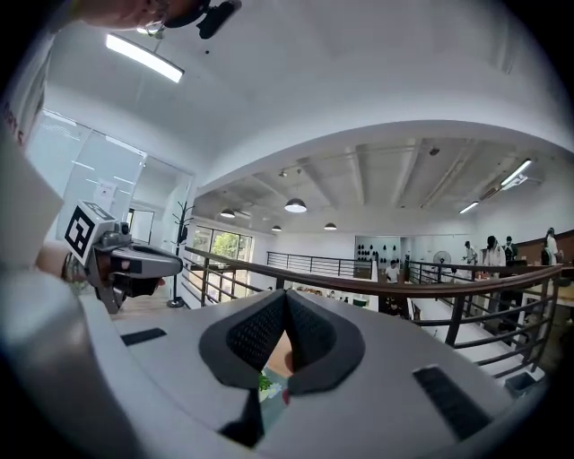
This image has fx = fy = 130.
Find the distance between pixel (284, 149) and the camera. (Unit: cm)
About 128.2 cm from the camera.
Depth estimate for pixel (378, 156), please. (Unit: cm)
298.9 cm, roughly.
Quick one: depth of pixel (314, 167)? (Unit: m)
Looks like 3.941 m.
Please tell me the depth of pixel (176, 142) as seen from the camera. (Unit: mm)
1891 mm or so.
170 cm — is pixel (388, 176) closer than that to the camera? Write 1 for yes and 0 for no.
0
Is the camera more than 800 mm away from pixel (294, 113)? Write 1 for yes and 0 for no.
1
